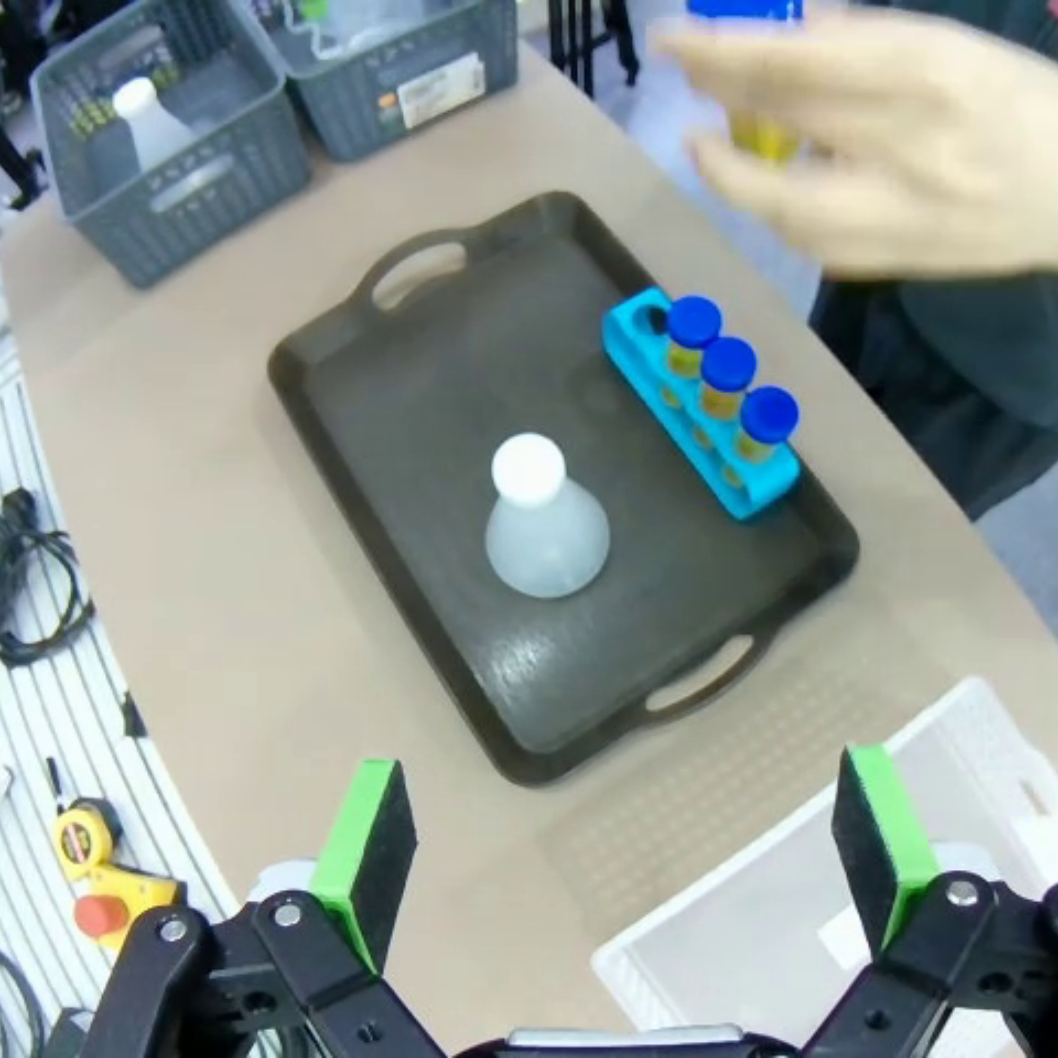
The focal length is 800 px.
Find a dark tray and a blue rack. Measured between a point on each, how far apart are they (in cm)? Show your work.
Dark tray: at (402, 397), depth ≈ 58.6 cm
Blue rack: at (746, 486), depth ≈ 50.7 cm
Gap in the image plane ≈ 25.6 cm
Depth gap = 58.6 - 50.7 = 7.9 cm
Distance = sqrt(gap in the image plane^2 + depth gap^2) = sqrt(25.6^2 + 7.9^2) = 26.8 cm
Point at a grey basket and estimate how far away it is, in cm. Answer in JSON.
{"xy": [153, 219], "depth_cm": 56.4}
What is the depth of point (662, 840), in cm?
49.8
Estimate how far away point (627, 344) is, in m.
0.55
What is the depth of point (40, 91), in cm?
55.6
